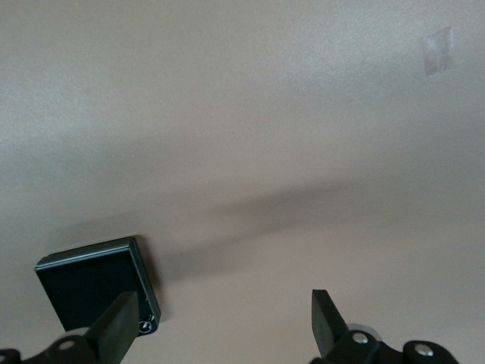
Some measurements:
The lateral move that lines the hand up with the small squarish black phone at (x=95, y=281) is 10.4 centimeters left.
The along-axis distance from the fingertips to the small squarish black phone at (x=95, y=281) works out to 5.8 centimeters.
